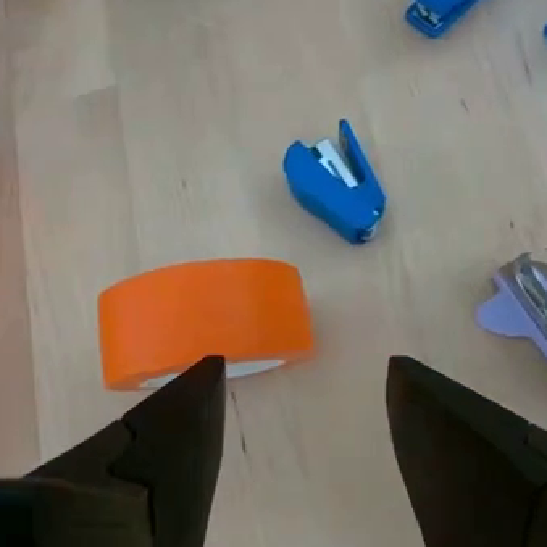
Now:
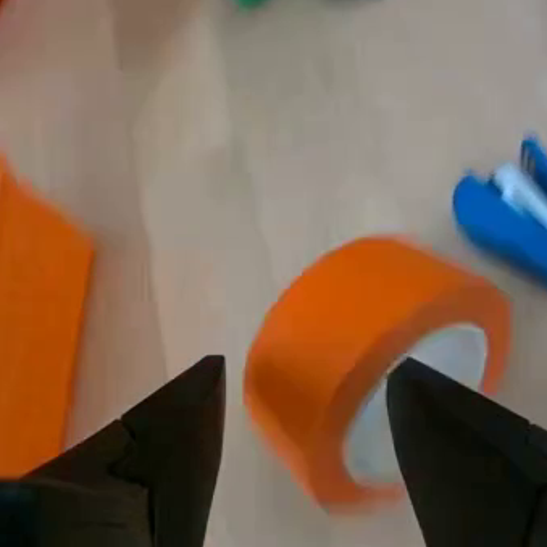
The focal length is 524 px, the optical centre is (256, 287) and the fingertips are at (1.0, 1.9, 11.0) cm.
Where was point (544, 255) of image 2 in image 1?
[343, 210]
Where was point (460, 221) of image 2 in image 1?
[287, 176]
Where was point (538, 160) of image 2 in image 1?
[348, 140]
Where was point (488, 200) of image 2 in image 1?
[309, 162]
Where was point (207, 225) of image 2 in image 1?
[77, 158]
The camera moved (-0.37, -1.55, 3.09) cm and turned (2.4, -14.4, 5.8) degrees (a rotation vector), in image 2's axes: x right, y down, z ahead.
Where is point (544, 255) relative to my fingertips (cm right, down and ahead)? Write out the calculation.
In image 1: (343, 210)
Lens distortion: small
Without the rotation = (343, 210) rotated by (-2.4, 14.4, -5.8) degrees = (478, 211)
Disparity in x = 478 - 544 = -66 px
Pixels from centre = 478 - 256 = 222 px
Depth = (focal length * move right - pixels from centre * move ahead) / disparity = (524 * (-0.37) - 222 * 3.09) / (-66) = (-193.88 - 685.98) / (-66) = -879.86 / (-66) = 13.3 cm
Right of the camera = (x - centre x) * depth / focal length = (544 - 256) * 13.3 / 524 = 7.3 cm
Down from the camera = (y - centre y) * depth / focal length = (255 - 287) * 13.3 / 524 = -0.8 cm
Offset = (right, down, depth) - fingertips = (7.3, -0.8, 13.3) - (1.0, 1.9, 11.0) = (6.3, -2.7, 2.3) cm
Between the fingers? no
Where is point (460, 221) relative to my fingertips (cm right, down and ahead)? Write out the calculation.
In image 1: (287, 176)
Lens distortion: small
Without the rotation = (287, 176) rotated by (-2.4, 14.4, -5.8) degrees = (412, 185)
Disparity in x = 412 - 460 = -48 px
Pixels from centre = 412 - 256 = 156 px
Depth = (focal length * move right - pixels from centre * move ahead) / disparity = (524 * (-0.37) - 156 * 3.09) / (-48) = (-193.88 - 482.04) / (-48) = -675.92 / (-48) = 14.1 cm
Right of the camera = (x - centre x) * depth / focal length = (460 - 256) * 14.1 / 524 = 5.5 cm
Down from the camera = (y - centre y) * depth / focal length = (221 - 287) * 14.1 / 524 = -1.8 cm
Offset = (right, down, depth) - fingertips = (5.5, -1.8, 14.1) - (1.0, 1.9, 11.0) = (4.5, -3.7, 3.1) cm
Between the fingers? no
